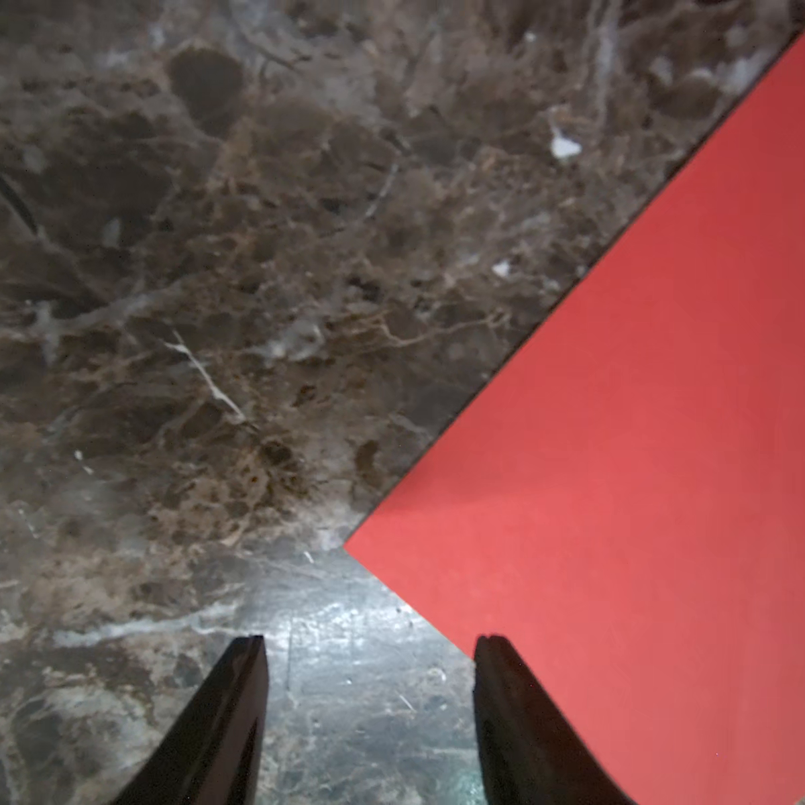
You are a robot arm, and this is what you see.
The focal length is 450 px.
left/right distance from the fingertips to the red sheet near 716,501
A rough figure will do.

0.10 m right

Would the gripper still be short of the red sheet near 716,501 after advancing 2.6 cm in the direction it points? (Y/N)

Y

